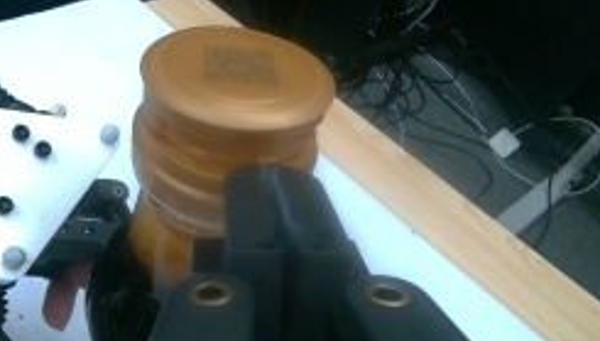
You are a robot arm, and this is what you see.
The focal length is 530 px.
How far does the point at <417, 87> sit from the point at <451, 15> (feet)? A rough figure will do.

about 1 ft

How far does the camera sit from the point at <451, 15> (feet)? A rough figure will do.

about 7 ft

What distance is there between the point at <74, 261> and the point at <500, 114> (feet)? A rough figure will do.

about 6 ft

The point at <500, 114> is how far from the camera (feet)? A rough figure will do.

about 6 ft

